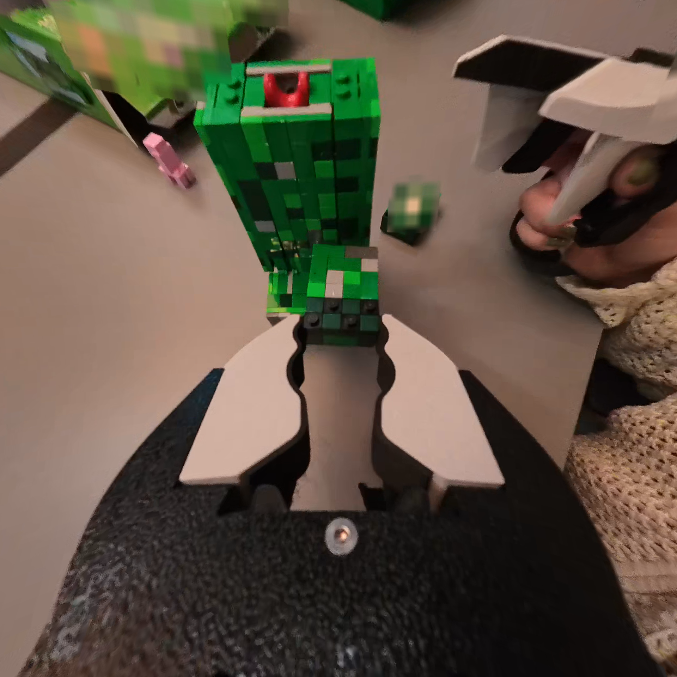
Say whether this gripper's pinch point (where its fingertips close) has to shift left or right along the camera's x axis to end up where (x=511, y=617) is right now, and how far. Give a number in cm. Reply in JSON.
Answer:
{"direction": "right", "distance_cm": 2.5}

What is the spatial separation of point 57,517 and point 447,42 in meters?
0.588

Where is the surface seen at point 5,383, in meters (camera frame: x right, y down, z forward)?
(-0.259, 0.035, 0.221)

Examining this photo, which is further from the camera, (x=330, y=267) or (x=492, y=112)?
(x=492, y=112)

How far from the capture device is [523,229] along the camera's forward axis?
0.659 feet

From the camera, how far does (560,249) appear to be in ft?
0.650

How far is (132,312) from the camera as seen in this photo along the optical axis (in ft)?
0.780

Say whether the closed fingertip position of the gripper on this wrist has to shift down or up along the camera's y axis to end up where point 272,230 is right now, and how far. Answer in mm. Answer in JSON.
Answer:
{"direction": "up", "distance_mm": 49}

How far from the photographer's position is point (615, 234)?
0.143 meters

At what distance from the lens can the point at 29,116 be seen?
31.7cm

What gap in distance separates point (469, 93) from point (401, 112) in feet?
0.262

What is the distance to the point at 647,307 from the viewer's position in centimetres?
20.2

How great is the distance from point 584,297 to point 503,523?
0.756 feet

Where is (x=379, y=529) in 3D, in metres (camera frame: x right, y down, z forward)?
(0.007, 0.034, 0.051)

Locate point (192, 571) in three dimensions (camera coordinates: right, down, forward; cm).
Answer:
(-2.3, 3.7, 4.5)

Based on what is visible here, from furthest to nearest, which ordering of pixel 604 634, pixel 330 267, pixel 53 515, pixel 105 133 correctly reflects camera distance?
pixel 105 133 > pixel 53 515 > pixel 330 267 > pixel 604 634

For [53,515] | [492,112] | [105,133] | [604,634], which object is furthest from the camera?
[105,133]

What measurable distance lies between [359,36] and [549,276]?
0.367 meters

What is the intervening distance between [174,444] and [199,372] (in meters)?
0.166

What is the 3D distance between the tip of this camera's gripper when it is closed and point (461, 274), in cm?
15.0

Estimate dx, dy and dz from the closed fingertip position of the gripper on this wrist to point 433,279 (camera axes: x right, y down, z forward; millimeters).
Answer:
(80, -41, 97)

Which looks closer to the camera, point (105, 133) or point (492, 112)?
point (492, 112)

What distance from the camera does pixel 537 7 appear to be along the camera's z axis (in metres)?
0.353

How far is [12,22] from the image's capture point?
24.4 cm

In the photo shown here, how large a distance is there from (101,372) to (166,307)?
0.068m

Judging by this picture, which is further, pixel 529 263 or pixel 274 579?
pixel 529 263

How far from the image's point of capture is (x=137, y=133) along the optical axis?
296 millimetres
